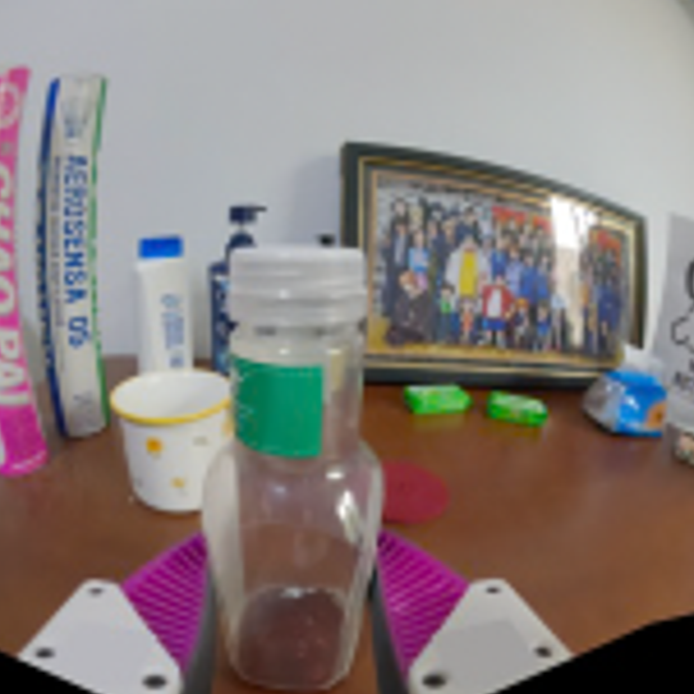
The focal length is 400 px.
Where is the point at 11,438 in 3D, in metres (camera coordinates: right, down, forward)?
(-0.292, 0.077, 0.253)

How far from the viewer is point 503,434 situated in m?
0.454

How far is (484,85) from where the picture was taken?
562 mm

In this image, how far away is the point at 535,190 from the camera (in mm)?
558

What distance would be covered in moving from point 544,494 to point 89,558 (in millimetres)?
391

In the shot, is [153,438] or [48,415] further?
[48,415]

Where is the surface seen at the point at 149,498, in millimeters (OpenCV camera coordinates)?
(-147, 114, 262)

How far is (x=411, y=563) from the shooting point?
0.368ft

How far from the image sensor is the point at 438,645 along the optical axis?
69 mm

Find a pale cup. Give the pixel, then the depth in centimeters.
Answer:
(172, 434), 24.7 centimeters

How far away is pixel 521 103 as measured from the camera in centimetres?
57.6

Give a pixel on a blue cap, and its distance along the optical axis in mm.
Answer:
(163, 250), 388 mm

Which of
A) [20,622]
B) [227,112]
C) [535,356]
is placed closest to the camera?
[20,622]

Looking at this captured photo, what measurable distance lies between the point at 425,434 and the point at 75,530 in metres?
0.362

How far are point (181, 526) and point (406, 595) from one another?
219 millimetres

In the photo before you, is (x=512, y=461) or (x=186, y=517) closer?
(x=186, y=517)

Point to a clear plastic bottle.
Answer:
(296,507)

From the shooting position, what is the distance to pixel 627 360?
18.06 inches

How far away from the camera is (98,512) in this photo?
24.8 centimetres

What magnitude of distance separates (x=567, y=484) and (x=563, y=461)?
0.158 ft
